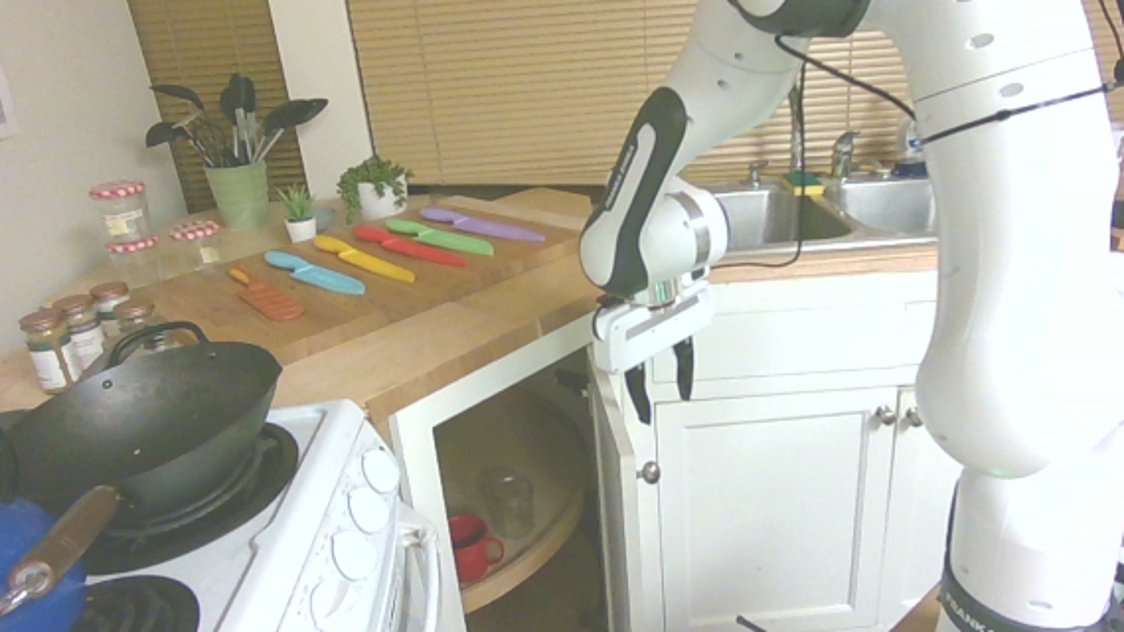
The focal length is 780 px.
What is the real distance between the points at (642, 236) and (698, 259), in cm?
9.7
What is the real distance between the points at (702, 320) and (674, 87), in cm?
41.9
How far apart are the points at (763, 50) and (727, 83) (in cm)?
4.7
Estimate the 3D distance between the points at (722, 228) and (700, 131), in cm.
18.1
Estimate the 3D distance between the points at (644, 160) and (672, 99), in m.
0.067
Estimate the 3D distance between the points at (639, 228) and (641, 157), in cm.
7.8
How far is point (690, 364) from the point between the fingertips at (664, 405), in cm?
6.8
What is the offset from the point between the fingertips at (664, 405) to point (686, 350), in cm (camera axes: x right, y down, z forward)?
2.9, -7.8, -0.9
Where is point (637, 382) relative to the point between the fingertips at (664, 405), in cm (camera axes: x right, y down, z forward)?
-4.3, -4.0, -6.0
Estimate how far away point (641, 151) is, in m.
0.777
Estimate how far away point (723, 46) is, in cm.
68.9
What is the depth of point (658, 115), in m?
0.747
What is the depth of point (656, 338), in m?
1.032
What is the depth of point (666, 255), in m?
0.866
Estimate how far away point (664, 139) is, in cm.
74.8
